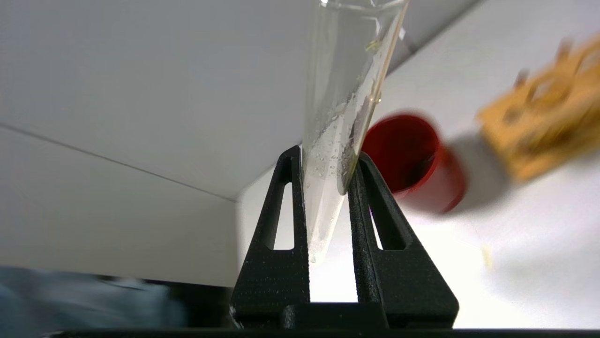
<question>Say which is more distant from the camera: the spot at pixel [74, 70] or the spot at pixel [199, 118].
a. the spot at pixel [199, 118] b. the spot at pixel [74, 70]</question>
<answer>a. the spot at pixel [199, 118]</answer>
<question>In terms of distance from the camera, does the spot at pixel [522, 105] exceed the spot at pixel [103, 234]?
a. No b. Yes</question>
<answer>a. No</answer>
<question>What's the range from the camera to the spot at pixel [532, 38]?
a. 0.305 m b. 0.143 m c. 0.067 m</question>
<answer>a. 0.305 m</answer>
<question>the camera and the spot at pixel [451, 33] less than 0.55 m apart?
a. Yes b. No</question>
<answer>a. Yes</answer>
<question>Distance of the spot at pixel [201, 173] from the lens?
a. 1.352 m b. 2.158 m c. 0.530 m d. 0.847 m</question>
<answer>c. 0.530 m</answer>
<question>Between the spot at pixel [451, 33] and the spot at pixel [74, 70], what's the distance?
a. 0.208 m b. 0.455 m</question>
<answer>b. 0.455 m</answer>
